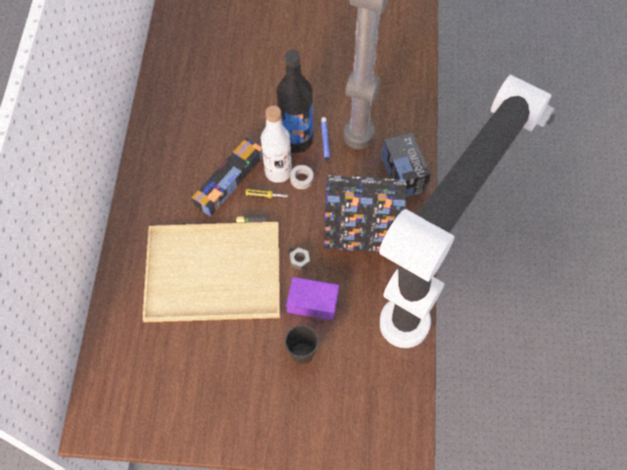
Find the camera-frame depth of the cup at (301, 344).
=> It's 1.62 m away.
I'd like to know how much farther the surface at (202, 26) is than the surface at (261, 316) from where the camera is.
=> 0.35 m farther.
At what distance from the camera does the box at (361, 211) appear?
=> Maybe 1.55 m.
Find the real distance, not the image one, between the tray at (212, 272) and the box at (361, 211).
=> Approximately 0.36 m.
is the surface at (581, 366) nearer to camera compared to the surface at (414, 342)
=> No
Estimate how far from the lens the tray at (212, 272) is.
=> I'd estimate 1.69 m.
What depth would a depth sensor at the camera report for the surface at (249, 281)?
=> The surface at (249, 281) sits about 1.68 m away.
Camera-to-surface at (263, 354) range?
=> It's 1.61 m away.
